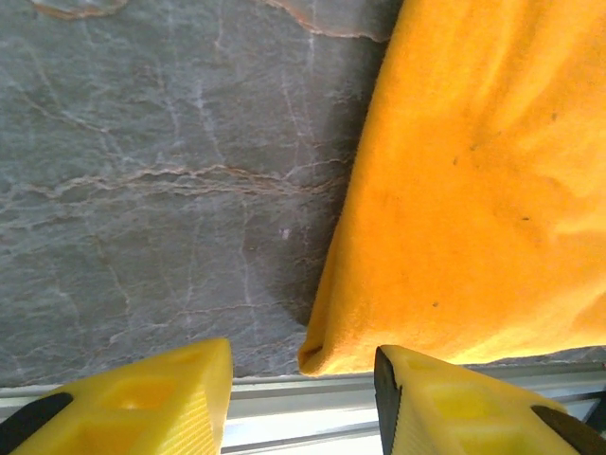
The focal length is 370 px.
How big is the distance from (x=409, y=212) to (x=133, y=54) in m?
0.082

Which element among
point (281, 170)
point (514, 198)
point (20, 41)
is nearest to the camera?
point (20, 41)

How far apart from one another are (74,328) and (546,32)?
149mm

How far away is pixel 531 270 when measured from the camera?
5.15 inches

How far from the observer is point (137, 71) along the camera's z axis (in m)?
0.079

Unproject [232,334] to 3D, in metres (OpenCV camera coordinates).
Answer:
(-0.021, 0.034, 0.119)

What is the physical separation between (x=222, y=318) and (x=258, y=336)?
0.051 ft

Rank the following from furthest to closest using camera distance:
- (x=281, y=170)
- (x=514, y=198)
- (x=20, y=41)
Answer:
(x=514, y=198), (x=281, y=170), (x=20, y=41)

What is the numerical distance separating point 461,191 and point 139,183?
3.67 inches

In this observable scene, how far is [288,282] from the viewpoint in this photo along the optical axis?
119mm

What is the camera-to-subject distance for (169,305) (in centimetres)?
10.6

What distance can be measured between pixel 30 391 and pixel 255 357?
6.4 cm

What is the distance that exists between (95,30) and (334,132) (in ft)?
0.196

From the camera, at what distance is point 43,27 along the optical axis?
0.070 meters

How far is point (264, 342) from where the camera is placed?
12.5 centimetres

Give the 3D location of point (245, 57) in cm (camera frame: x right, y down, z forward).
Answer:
(-1.2, -4.0, 8.6)

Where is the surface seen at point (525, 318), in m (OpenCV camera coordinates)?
(0.080, 0.031, 0.129)

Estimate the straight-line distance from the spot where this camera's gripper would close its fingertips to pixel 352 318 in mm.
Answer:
19

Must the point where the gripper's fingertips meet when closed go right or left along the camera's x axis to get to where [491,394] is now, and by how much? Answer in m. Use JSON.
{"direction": "right", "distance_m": 0.033}

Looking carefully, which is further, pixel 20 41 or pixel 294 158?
pixel 294 158

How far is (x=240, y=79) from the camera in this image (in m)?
0.088

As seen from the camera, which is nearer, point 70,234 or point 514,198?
point 70,234

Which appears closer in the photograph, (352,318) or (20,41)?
(20,41)

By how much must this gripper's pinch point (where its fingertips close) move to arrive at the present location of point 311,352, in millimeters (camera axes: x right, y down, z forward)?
(3, 4, 24)

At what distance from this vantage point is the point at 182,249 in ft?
0.329

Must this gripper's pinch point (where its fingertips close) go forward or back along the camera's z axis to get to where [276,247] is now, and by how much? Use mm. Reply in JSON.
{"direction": "forward", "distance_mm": 18}

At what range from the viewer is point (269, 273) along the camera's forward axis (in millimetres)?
114
